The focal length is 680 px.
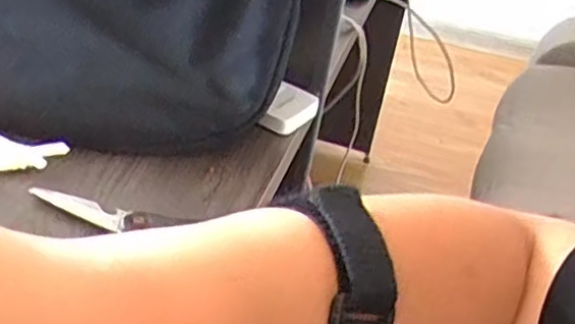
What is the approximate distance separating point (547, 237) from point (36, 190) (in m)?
0.332

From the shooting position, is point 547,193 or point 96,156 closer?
point 96,156

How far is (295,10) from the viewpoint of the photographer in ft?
1.690

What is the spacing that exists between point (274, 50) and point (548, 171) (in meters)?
0.845

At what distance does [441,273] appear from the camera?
0.258 metres

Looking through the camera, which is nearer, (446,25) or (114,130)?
(114,130)

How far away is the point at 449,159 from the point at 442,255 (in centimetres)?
185.5

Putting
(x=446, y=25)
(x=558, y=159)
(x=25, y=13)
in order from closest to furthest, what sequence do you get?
(x=25, y=13) → (x=558, y=159) → (x=446, y=25)

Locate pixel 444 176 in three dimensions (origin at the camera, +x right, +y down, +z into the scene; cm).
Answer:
(46.8, 4.4, 208.4)

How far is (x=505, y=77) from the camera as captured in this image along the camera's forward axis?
2.595m

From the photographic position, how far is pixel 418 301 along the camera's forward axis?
0.844 feet

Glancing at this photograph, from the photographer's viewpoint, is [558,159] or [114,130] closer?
[114,130]

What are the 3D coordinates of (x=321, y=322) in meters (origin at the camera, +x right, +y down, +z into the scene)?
(0.011, 0.053, 0.224)

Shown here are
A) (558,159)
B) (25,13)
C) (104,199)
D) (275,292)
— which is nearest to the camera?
(275,292)

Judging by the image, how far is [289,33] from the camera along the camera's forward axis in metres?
0.518

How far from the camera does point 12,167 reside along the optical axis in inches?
18.89

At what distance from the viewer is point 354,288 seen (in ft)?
0.753

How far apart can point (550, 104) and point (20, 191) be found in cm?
104.3

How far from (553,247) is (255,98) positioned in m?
0.265

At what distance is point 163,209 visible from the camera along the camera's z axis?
469 millimetres

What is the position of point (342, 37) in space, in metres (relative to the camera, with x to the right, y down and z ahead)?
(0.062, -0.142, 0.784)

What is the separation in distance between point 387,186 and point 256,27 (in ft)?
5.280

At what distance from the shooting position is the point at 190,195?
49.5cm
